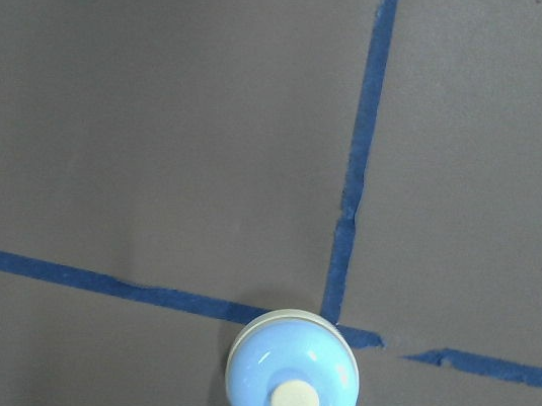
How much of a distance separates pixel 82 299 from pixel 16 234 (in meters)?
0.048

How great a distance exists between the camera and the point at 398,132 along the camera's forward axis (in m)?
0.242

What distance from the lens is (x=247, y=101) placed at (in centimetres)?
24.2

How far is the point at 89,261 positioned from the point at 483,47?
228 mm

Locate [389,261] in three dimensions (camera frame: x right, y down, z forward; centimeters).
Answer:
(6.0, 3.0, 23.8)

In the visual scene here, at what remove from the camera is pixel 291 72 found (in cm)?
24.3

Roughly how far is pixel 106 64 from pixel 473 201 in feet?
0.654

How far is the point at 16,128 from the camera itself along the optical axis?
0.241 metres

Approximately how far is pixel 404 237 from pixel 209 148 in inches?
4.28

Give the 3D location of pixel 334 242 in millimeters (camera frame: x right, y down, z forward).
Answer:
(32, 20, 239)

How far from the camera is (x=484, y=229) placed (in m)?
0.239

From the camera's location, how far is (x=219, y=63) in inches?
9.58

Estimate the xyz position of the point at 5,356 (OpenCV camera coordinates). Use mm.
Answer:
(-136, 79, 235)

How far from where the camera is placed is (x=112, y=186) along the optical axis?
24.0 cm

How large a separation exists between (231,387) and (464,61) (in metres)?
0.196

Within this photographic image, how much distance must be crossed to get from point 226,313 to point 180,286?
0.089 feet

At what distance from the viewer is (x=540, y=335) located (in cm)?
23.7

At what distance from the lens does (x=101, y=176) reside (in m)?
0.240
